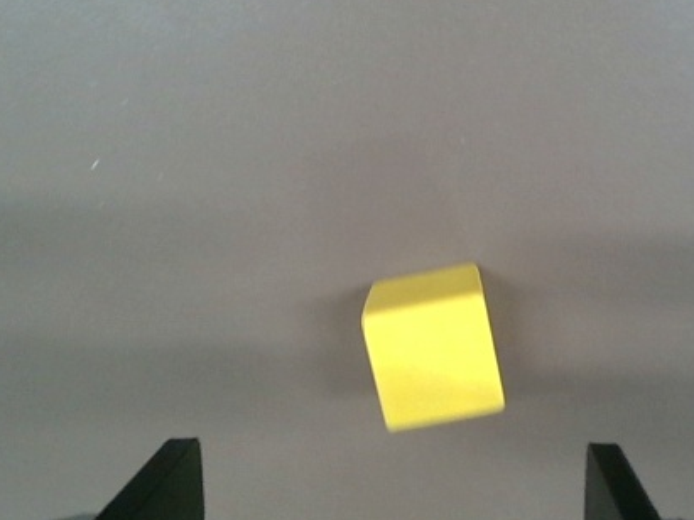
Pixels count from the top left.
I need to line up with the block. How far sideways?
Right: 0.8cm

How far must I push the gripper forward so the fingertips line up with the block?
[A] 2.9cm
[B] 17.7cm
[C] 5.3cm
[D] 9.7cm
[D] 9.7cm

